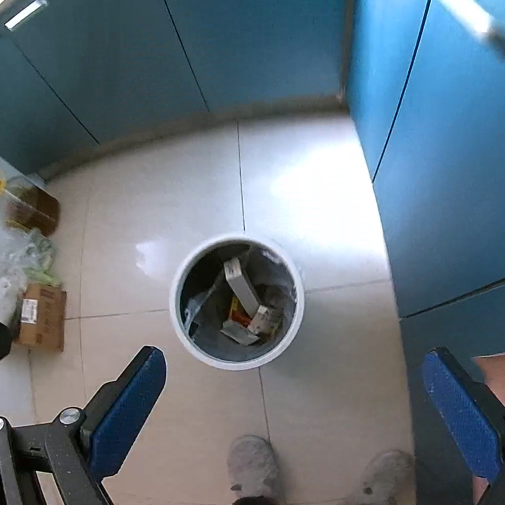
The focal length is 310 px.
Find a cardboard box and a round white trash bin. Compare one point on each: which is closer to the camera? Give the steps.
Cardboard box: at (43, 303), depth ≈ 69.7 cm
Round white trash bin: at (200, 290), depth ≈ 60.0 cm
Depths: 60.0 < 69.7
Closer: round white trash bin
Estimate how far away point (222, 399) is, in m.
0.720
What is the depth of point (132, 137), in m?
0.871
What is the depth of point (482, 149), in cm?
25.3
